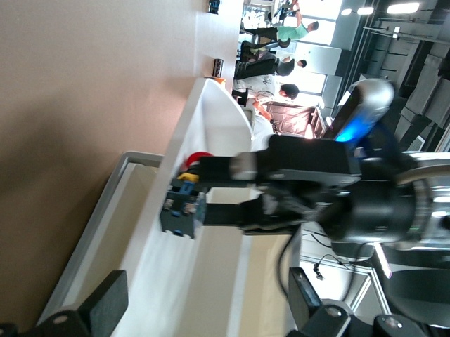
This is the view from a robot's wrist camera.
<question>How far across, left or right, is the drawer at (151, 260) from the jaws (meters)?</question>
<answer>0.053 meters left</answer>
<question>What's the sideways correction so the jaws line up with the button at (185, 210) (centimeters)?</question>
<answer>2.5 centimeters left</answer>
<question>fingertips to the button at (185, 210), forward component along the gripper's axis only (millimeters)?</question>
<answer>64 millimeters</answer>
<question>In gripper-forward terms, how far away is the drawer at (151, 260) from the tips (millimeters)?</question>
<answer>60 millimeters</answer>
